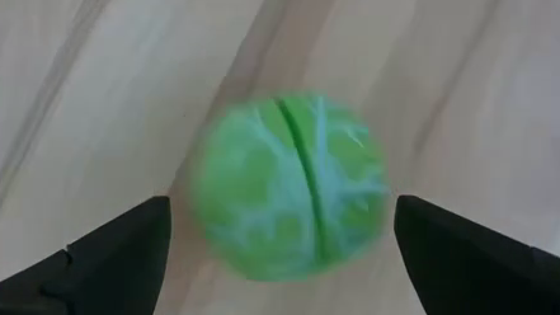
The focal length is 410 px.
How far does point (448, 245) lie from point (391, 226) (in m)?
0.06

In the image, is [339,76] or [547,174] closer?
[339,76]

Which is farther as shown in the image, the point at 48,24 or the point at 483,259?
the point at 48,24

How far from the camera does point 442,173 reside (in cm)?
15.3

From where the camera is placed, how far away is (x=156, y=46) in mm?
124

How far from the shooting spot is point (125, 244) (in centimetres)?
7.6

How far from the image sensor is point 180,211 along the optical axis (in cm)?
13.0

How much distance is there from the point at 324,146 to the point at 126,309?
0.06m

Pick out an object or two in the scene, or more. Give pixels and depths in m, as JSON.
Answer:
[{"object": "green cabbage-like ball", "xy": [287, 183], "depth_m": 0.095}]

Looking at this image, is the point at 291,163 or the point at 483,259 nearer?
the point at 483,259

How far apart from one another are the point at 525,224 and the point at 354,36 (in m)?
0.10

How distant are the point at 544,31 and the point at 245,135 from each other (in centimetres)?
12.8

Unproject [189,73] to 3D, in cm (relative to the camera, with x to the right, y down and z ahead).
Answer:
(-2.8, -2.7, 12.7)

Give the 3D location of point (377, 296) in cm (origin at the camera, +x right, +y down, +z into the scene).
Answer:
(3.5, 5.0, 15.1)

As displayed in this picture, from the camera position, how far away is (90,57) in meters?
0.12

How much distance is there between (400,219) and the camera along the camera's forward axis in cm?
10.8

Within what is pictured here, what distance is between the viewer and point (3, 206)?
0.12 meters

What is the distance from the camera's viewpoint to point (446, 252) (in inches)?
3.40
